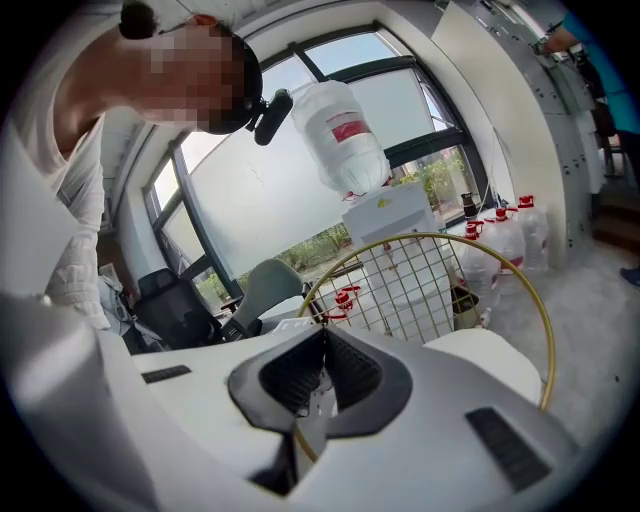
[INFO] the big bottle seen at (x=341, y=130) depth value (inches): 16.6
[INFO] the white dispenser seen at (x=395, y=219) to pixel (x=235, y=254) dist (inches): 57.7
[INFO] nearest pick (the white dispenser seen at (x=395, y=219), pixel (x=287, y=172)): white dispenser seen at (x=395, y=219)
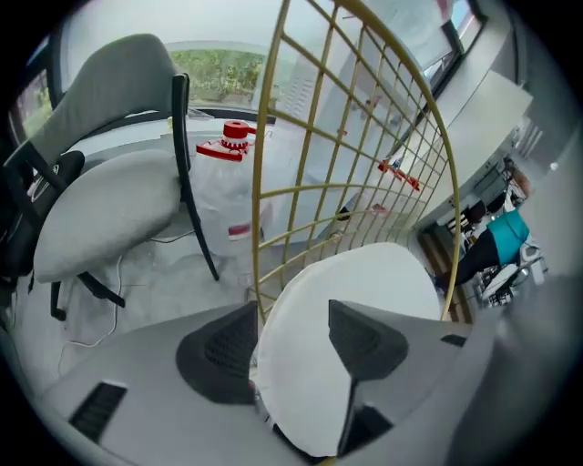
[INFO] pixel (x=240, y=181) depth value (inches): 12.8
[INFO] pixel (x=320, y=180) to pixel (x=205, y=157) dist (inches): 12.2
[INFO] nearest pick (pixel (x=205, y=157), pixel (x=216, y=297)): pixel (x=205, y=157)
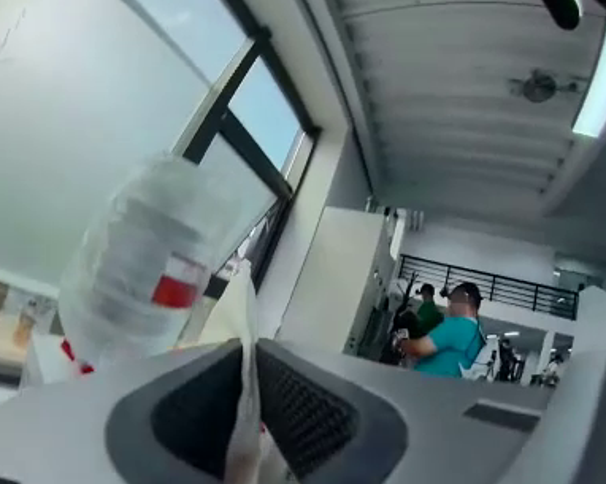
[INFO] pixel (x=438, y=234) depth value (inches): 269.4
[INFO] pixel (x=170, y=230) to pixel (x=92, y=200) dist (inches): 26.3
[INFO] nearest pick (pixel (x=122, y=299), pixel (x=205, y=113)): pixel (x=122, y=299)
